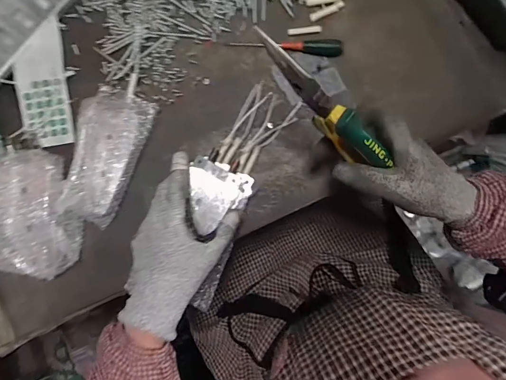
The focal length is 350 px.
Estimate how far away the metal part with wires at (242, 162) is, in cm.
41.2
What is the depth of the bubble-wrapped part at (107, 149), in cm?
42.5
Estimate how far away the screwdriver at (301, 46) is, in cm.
43.2
